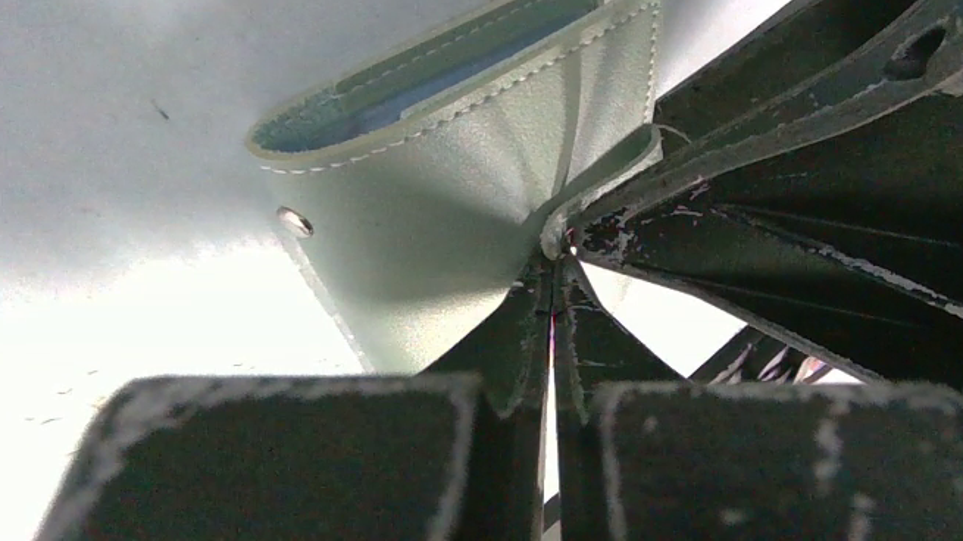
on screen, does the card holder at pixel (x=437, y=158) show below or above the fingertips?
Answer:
above
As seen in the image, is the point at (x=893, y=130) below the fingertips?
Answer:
no
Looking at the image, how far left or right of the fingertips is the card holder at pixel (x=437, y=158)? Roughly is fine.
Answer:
left: 2 centimeters
